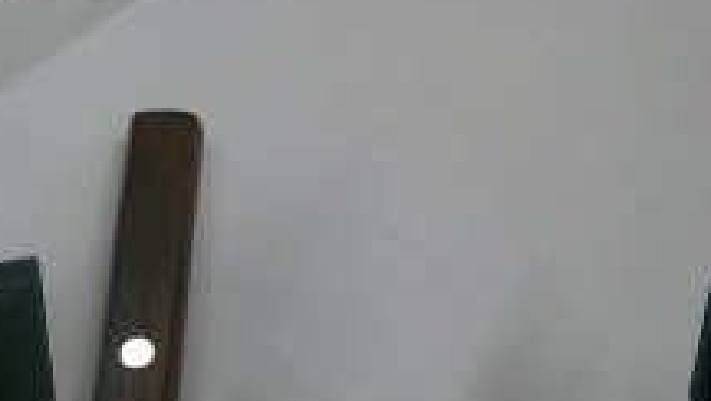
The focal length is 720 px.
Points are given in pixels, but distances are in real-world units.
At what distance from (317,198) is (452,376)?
5.0 centimetres

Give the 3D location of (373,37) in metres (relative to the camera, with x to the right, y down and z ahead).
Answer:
(0.005, -0.045, 0.202)

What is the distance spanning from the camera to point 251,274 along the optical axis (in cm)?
14.8

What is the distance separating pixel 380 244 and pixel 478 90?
6.0 centimetres

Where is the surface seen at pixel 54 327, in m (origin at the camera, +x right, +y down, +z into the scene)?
(-0.058, 0.024, 0.133)

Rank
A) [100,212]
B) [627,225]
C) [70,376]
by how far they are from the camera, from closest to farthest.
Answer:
[70,376] → [100,212] → [627,225]

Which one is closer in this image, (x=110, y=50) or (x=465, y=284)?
(x=465, y=284)

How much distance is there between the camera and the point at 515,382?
0.141 m

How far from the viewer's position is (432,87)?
0.632 feet

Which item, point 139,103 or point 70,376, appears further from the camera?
point 139,103

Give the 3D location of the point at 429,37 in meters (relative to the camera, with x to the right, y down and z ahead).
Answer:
(0.020, -0.046, 0.206)

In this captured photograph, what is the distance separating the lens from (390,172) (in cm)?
17.1

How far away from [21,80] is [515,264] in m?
0.126

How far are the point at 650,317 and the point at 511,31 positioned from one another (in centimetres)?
9.5

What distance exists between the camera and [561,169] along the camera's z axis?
0.181 meters

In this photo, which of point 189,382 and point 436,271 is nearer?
point 189,382

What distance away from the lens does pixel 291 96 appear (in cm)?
18.2

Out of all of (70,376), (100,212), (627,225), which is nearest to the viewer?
(70,376)

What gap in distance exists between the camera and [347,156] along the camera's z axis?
0.172 m

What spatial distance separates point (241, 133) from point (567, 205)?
3.13 inches

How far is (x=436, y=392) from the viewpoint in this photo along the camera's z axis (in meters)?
0.137

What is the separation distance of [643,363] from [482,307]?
34mm

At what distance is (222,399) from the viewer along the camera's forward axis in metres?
0.129
